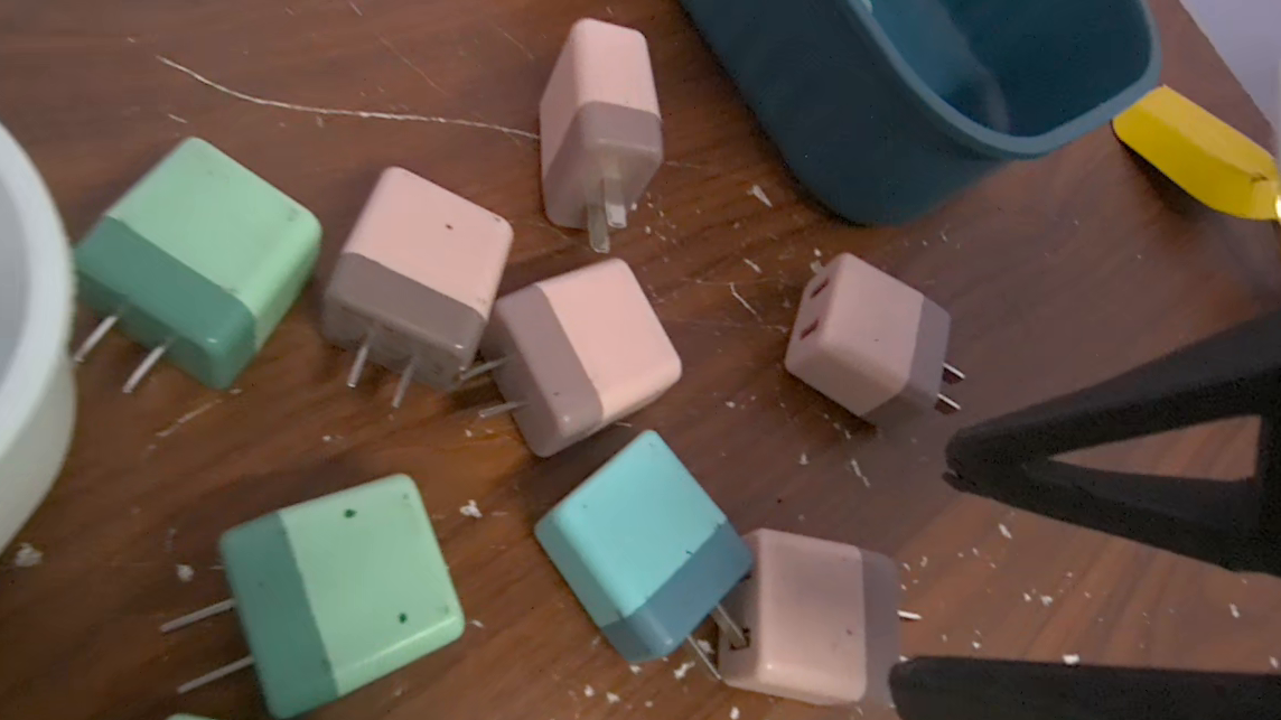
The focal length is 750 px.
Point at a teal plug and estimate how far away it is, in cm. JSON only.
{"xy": [653, 559], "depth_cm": 19.6}
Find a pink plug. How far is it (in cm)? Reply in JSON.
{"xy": [600, 120], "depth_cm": 22.1}
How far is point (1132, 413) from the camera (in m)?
0.164
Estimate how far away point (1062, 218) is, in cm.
35.5
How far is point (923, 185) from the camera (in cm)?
26.6
